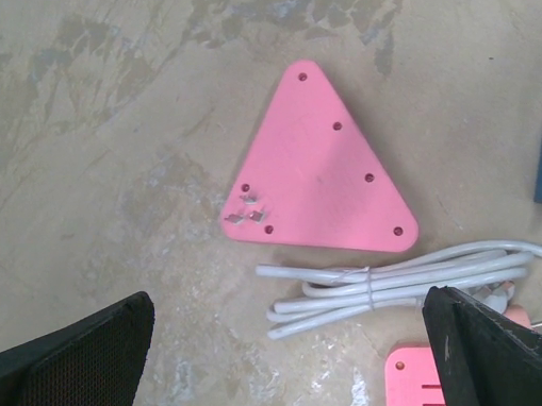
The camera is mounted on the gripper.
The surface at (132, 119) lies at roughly 38.9 cm from the camera.
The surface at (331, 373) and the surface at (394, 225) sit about 12.0 cm from each other.
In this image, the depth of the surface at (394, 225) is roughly 29.1 cm.
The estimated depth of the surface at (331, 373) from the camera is 32.5 cm.
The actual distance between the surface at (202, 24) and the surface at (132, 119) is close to 9.5 cm.
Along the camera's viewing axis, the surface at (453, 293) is 13.6 cm out.
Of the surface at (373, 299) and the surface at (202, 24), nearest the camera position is the surface at (373, 299).
